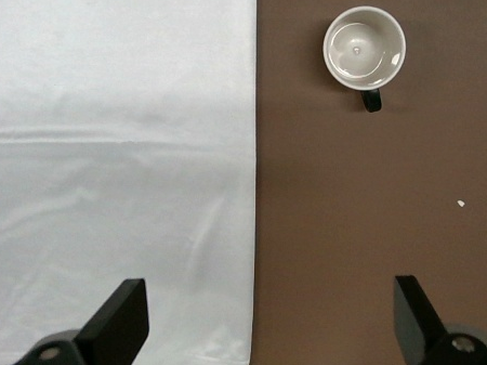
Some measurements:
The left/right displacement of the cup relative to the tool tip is 10.3 centimetres to the right.
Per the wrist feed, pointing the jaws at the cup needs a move up.
